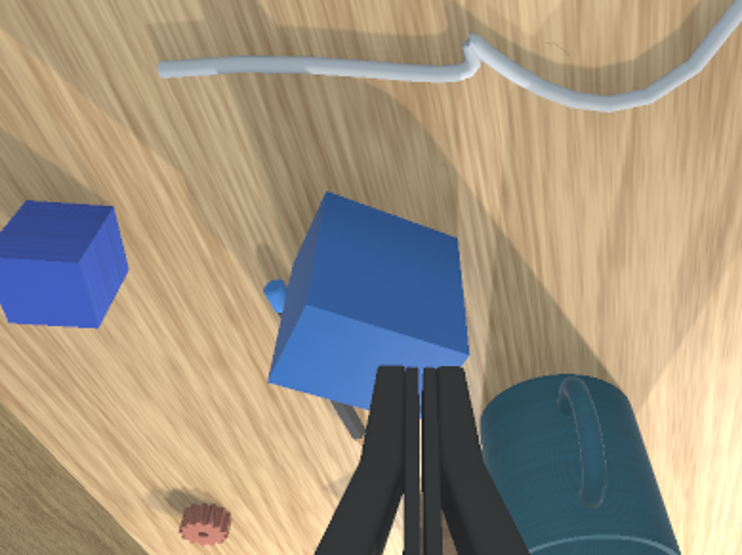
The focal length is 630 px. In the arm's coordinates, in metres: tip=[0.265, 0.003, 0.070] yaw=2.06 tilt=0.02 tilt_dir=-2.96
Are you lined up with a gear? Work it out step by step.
Gear: at (205, 523)
Going straight down, the gripper lands at: (413, 59)
Error right in the picture ≈ -0.130 m
Error up in the picture ≈ -0.318 m
Picture right, in the arm's axes = (cos(yaw), sin(yaw)) = (cos(2.06), sin(2.06)) = (-0.470, 0.883)
Picture up, in the arm's axes = (-sin(yaw), cos(yaw)) = (-0.883, -0.470)
Move = error right × picture right + error up × picture up = -0.130 × (-0.470, 0.883) + (-0.318) × (-0.883, -0.470) = (0.342, 0.035) m
New position = tip + move = (0.265, 0.003) + (0.342, 0.035) = (0.607, 0.038) m
Length of the move = √(0.342² + 0.035²) = 0.344 m
Lined up (within 0.02 m)? 0.344 ≥ 0.02, so no
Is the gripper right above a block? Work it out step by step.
Block: at (369, 304)
Going straight down, the gripper lands at: (413, 59)
Error right in the picture ≈ -0.015 m
Error up in the picture ≈ -0.068 m
Picture right, in the arm's axes = (cos(yaw), sin(yaw)) = (cos(2.06), sin(2.06)) = (-0.470, 0.883)
Picture up, in the arm's axes = (-sin(yaw), cos(yaw)) = (-0.883, -0.470)
Move = error right × picture right + error up × picture up = -0.015 × (-0.470, 0.883) + (-0.068) × (-0.883, -0.470) = (0.067, 0.019) m
New position = tip + move = (0.265, 0.003) + (0.067, 0.019) = (0.332, 0.022) m
Length of the move = √(0.067² + 0.019²) = 0.070 m
Lined up (within 0.02 m)? 0.070 ≥ 0.02, so no
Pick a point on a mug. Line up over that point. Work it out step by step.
Mug: at (554, 494)
Going straight down, the gripper lands at: (413, 59)
Error right in the picture ≈ 0.068 m
Error up in the picture ≈ -0.180 m
Picture right, in the arm's axes = (cos(yaw), sin(yaw)) = (cos(2.06), sin(2.06)) = (-0.470, 0.883)
Picture up, in the arm's axes = (-sin(yaw), cos(yaw)) = (-0.883, -0.470)
Move = error right × picture right + error up × picture up = 0.068 × (-0.470, 0.883) + (-0.180) × (-0.883, -0.470) = (0.127, 0.145) m
New position = tip + move = (0.265, 0.003) + (0.127, 0.145) = (0.392, 0.148) m
Length of the move = √(0.127² + 0.145²) = 0.193 m
Lined up before the move (within 0.02 m)? 0.193 ≥ 0.02, so no
